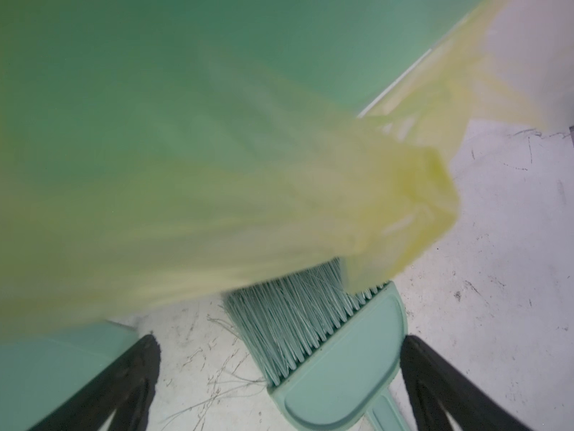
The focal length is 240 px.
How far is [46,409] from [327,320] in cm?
16.8

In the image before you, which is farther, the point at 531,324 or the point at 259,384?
the point at 531,324

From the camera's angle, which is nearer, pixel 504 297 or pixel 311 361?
pixel 311 361

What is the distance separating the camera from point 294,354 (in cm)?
17.1

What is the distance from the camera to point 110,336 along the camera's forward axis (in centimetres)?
13.9

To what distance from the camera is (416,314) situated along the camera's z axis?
0.21m

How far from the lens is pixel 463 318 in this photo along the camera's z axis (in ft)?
0.75

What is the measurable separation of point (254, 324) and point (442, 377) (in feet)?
0.39

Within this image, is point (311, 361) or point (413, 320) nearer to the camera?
point (311, 361)

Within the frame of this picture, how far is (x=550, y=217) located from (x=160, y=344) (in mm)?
437

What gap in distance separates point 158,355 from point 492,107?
42.3 cm

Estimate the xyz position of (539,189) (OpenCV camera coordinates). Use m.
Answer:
(0.316, -0.031, 0.309)

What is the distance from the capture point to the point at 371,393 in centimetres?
18.3

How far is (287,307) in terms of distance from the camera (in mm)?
176

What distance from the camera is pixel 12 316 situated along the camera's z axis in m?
0.13

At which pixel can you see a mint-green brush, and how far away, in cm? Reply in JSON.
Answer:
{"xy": [340, 358], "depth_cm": 18.1}

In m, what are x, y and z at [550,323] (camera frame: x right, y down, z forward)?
(0.280, 0.107, 0.264)

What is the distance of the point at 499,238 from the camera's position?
26.6cm
